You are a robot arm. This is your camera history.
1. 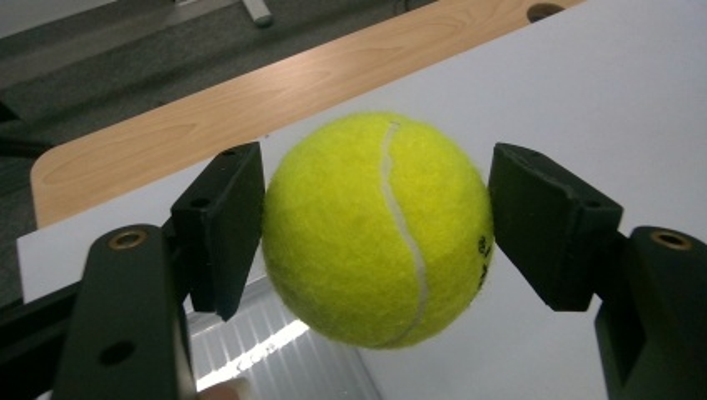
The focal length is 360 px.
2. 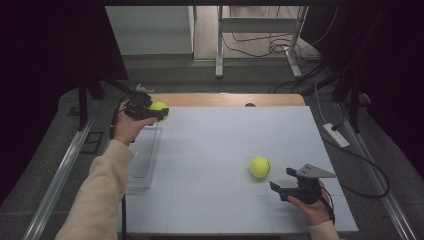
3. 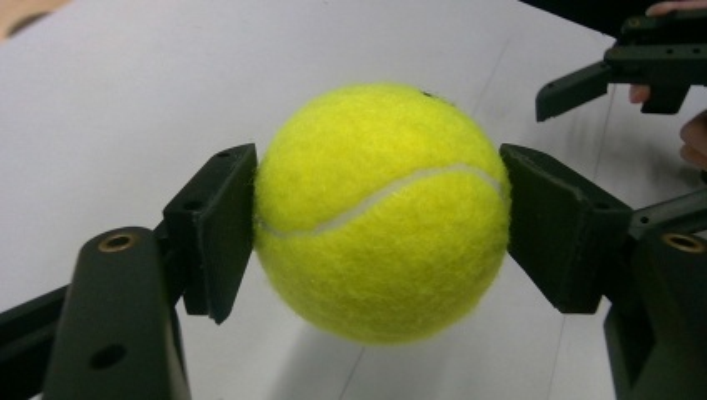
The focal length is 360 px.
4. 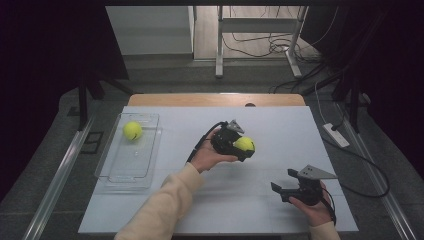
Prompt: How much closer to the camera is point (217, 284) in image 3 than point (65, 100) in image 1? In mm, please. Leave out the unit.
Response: 1153

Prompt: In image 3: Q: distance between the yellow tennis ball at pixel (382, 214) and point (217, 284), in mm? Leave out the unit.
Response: 38

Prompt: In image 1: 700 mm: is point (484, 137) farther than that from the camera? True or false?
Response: false

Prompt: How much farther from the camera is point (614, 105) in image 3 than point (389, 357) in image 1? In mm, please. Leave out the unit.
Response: 62

